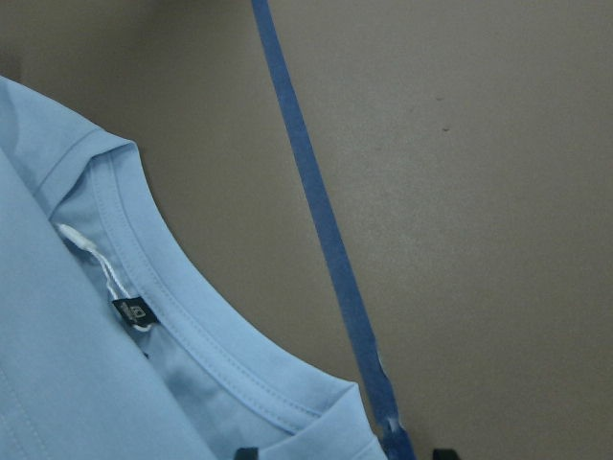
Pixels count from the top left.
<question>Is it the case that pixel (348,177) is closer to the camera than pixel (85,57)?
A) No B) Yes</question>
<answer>B)</answer>
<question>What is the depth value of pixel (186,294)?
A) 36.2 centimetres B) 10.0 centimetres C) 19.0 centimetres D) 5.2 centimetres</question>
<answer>C)</answer>
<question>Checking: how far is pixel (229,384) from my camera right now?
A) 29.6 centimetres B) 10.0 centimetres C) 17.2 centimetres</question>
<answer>C)</answer>
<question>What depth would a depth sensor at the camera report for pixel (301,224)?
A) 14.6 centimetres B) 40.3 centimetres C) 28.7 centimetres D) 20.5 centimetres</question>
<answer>D)</answer>
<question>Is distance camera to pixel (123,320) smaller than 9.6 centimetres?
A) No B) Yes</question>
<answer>A)</answer>
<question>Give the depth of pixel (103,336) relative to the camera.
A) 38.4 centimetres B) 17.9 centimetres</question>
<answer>B)</answer>
